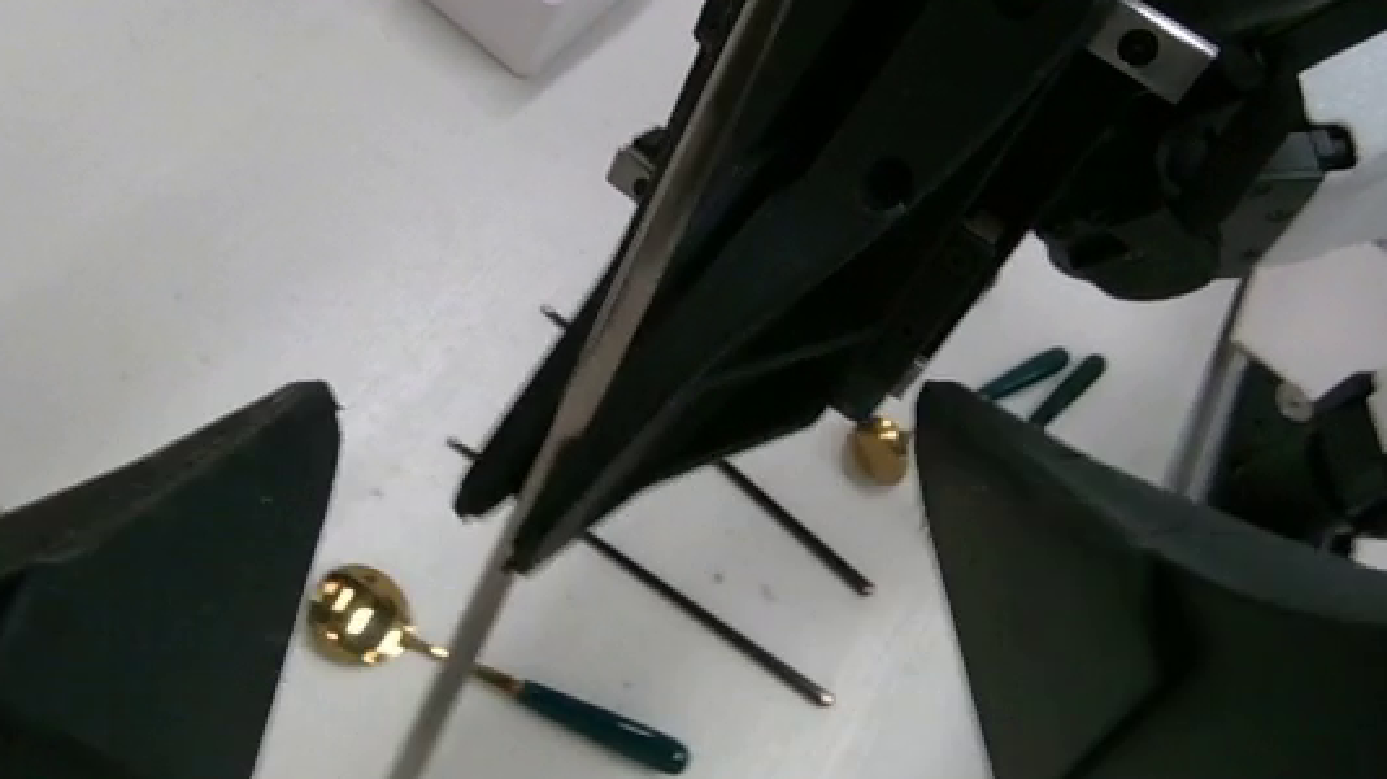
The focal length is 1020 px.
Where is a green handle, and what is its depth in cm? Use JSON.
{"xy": [629, 738], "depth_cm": 46.0}
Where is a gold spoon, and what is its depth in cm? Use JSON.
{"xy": [357, 608], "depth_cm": 44.5}
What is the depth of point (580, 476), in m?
0.153
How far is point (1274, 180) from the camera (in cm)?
25.7
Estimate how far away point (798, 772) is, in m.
0.487
